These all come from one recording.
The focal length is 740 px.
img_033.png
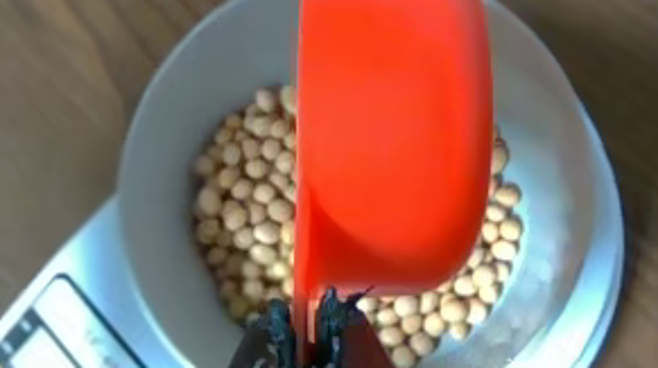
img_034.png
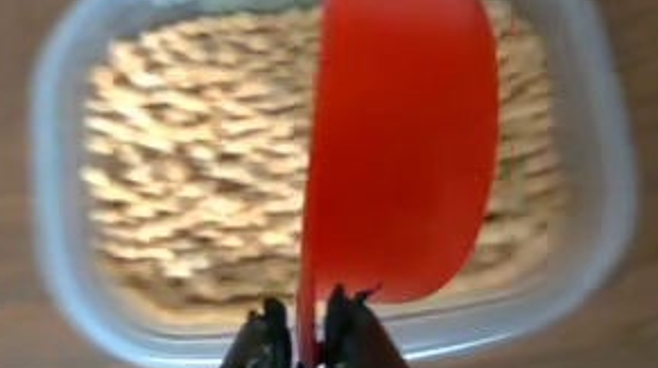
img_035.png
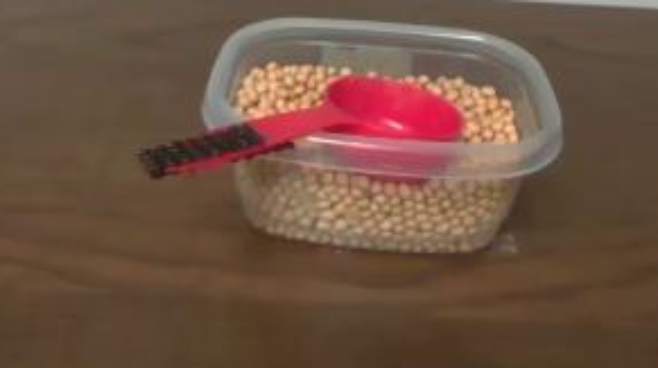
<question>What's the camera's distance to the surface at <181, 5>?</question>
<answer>22.3 in</answer>
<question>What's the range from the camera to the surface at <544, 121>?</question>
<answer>13.0 in</answer>
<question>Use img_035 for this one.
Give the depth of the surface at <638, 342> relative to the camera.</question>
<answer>12.8 in</answer>
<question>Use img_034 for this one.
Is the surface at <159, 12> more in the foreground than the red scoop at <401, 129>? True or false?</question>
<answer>false</answer>
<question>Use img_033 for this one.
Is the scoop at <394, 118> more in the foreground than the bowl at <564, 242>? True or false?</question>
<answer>true</answer>
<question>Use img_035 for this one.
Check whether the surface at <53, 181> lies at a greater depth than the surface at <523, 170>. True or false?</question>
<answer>true</answer>
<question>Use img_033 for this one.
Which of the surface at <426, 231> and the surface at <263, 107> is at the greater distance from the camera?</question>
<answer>the surface at <263, 107></answer>
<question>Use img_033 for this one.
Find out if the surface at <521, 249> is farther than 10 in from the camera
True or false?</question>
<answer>false</answer>
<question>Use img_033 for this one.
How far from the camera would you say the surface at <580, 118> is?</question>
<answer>6.9 in</answer>
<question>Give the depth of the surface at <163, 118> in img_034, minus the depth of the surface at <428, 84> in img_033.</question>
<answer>4.5 in</answer>
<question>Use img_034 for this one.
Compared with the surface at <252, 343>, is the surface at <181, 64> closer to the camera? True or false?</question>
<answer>false</answer>
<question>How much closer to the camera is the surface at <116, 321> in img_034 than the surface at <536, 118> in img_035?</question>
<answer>5.4 in</answer>
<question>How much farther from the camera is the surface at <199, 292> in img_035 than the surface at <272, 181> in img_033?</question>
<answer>4.3 in</answer>
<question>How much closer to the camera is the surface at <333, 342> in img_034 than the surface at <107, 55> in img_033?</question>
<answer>8.6 in</answer>
